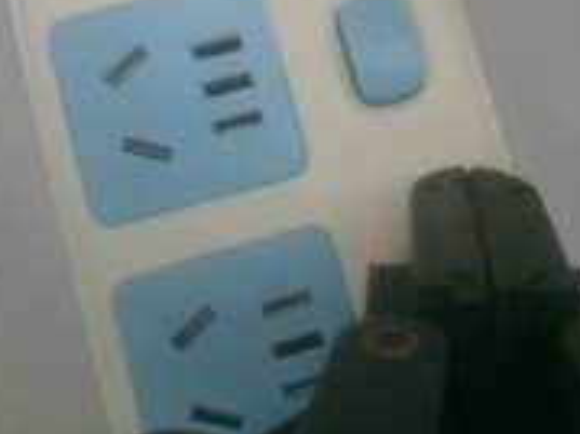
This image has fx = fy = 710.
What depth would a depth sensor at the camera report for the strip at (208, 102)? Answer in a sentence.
Along the camera's viewing axis, the strip at (208, 102) is 112 millimetres out.
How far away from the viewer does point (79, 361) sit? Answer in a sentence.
The depth of point (79, 361) is 140 millimetres.
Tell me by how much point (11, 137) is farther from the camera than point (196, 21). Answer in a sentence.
Depth-wise, point (11, 137) exceeds point (196, 21) by 31 millimetres.
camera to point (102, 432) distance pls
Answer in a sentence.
The estimated depth of point (102, 432) from the camera is 139 millimetres.
